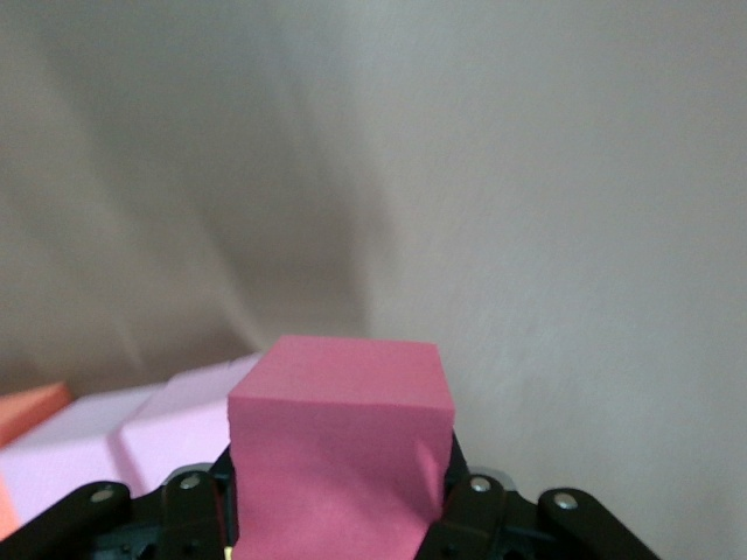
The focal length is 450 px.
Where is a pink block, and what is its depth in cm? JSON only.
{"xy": [341, 420], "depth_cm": 11.8}
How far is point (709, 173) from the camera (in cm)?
24.6
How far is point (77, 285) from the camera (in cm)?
26.9
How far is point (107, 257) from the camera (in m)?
0.265
